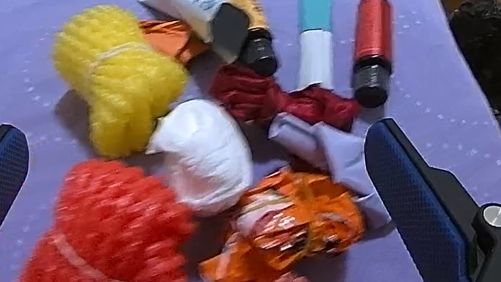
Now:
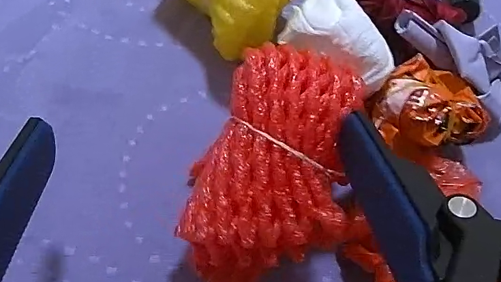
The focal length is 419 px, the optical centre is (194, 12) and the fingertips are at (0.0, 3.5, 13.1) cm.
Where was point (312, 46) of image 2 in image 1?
[164, 161]
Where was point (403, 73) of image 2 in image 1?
[265, 187]
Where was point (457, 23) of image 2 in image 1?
[348, 118]
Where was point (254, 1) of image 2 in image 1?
[117, 113]
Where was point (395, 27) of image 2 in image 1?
[269, 131]
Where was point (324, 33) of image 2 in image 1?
[174, 151]
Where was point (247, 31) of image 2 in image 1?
[116, 139]
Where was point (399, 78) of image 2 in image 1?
[259, 193]
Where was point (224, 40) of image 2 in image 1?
[99, 143]
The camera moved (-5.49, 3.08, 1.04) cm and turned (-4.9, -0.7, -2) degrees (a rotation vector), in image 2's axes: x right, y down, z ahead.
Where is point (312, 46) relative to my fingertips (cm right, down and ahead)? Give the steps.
In image 1: (164, 161)
Lens distortion: small
Without the rotation = (164, 161) rotated by (4.9, 0.7, 2) degrees = (165, 121)
Disparity in x = 165 - 312 = -147 px
Pixels from centre = 165 - 194 = -29 px
Depth = (focal length * move right - pixels from centre * move ahead) / disparity = (419 * (-5.49) - (-29) * 1.04) / (-147) = (-2300.31 - (-30.16)) / (-147) = -2270.15 / (-147) = 15.4 cm
Right of the camera: about 4.5 cm
Down from the camera: about 1.3 cm
From the fingertips = (right, down, depth) - fingertips = (4.5, 1.3, 15.4) - (0.0, 3.5, 13.1) = (4.5, -2.2, 2.3) cm
Between the fingers? no
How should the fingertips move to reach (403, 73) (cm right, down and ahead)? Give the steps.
In image 1: (265, 187)
Lens distortion: too large to triangulate
Depth: about 14.6 cm
Right of the camera: about 8.0 cm
Down from the camera: about 2.3 cm
From the fingertips = (right, down, depth) - fingertips = (8.0, 2.3, 14.6) - (0.0, 3.5, 13.1) = (8.0, -1.2, 1.5) cm
Between the fingers? no
